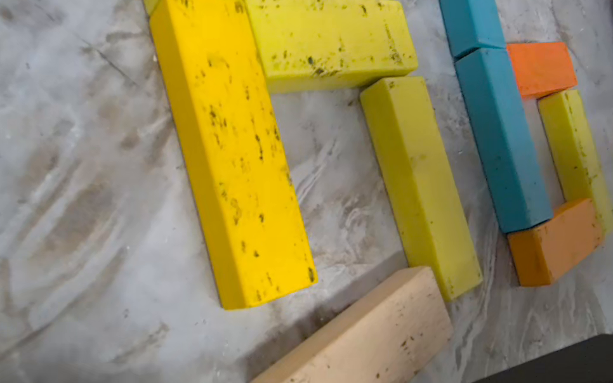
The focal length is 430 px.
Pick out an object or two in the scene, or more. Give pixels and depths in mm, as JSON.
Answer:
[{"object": "skewed plain beige wooden plank", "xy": [348, 368], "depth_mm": 136}]

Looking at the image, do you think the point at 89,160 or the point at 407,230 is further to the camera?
the point at 407,230

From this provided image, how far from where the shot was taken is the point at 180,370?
111 millimetres

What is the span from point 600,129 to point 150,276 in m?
0.397

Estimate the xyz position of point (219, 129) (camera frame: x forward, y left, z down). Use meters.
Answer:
(0.123, 0.026, -0.016)

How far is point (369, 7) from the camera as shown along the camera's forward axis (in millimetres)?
192

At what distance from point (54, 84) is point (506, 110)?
222 millimetres

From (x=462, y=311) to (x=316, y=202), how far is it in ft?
0.318

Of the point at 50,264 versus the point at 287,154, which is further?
the point at 287,154

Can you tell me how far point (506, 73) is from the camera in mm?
265

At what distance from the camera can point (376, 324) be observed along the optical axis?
0.148m

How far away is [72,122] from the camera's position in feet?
0.354

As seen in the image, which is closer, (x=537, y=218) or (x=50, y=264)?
(x=50, y=264)

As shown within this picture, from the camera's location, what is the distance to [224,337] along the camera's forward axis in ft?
0.406

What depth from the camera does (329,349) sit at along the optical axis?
0.133 m

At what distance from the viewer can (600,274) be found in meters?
0.338

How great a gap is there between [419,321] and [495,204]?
0.111 m

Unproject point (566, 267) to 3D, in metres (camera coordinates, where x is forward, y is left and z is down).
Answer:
(0.263, -0.135, 0.041)
